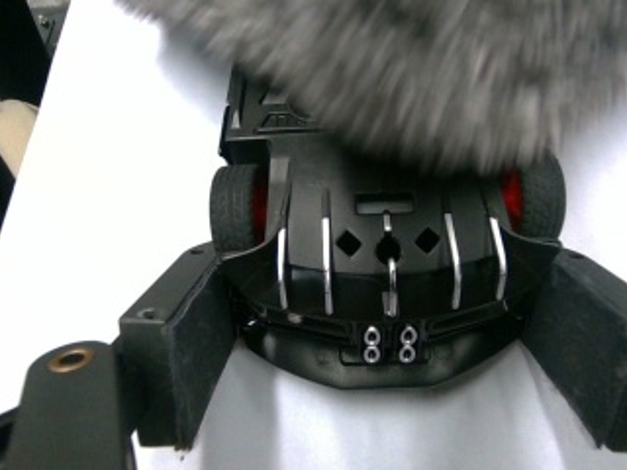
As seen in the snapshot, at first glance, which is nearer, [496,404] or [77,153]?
[496,404]

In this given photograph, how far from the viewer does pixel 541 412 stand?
8.9 centimetres

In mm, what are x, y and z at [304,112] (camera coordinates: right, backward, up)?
(-2, -87, 25)

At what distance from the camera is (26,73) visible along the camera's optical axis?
398mm

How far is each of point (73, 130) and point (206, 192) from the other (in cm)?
5.1

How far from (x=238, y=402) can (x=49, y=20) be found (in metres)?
1.459

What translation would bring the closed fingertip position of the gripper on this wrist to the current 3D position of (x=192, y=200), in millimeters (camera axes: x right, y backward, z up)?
(-48, -9, 18)

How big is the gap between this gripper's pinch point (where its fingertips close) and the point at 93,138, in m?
0.094

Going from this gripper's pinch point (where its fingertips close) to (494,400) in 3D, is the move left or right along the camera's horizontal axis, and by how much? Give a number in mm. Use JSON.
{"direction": "right", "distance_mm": 25}

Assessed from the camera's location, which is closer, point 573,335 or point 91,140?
point 573,335

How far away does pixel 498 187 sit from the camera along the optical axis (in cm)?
7.9

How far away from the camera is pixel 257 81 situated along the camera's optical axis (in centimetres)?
9.6

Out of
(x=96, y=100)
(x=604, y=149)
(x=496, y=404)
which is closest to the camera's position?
(x=496, y=404)

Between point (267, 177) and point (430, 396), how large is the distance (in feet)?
0.197

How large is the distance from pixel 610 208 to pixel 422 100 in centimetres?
6.9

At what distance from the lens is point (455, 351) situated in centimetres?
7.7

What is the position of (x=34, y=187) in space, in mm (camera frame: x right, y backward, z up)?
(-81, -127, 14)

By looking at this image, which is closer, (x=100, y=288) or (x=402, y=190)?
(x=402, y=190)

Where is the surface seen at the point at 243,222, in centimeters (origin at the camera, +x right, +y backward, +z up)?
(-1.3, -8.1, 0.2)

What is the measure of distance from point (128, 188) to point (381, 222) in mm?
81

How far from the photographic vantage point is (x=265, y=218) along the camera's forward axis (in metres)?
0.087

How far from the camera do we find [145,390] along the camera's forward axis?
63mm

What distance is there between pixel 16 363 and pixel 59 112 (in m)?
0.080

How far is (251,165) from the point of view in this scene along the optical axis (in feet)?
0.283

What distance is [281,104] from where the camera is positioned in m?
0.090

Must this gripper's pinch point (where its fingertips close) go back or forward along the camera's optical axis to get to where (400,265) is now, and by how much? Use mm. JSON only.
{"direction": "back", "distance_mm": 38}

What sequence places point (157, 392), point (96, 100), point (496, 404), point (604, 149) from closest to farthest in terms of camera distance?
1. point (157, 392)
2. point (496, 404)
3. point (604, 149)
4. point (96, 100)
